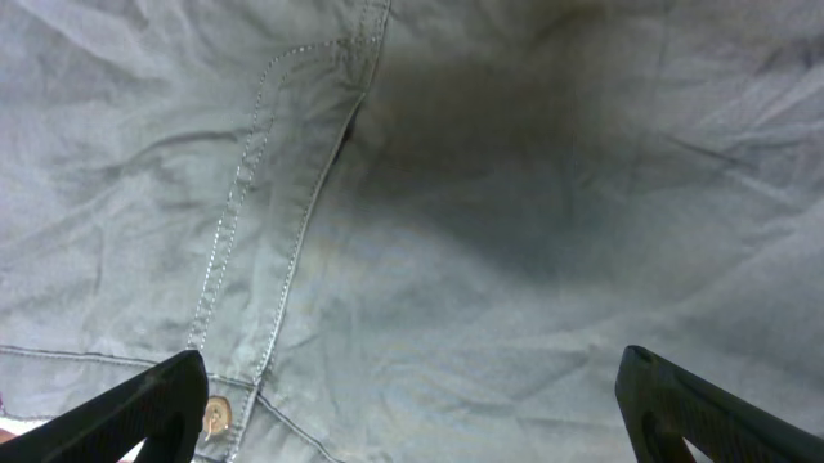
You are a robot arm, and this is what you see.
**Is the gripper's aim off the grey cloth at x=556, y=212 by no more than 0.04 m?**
Nope

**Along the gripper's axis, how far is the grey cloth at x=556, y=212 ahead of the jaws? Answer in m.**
I'd say 0.087 m.

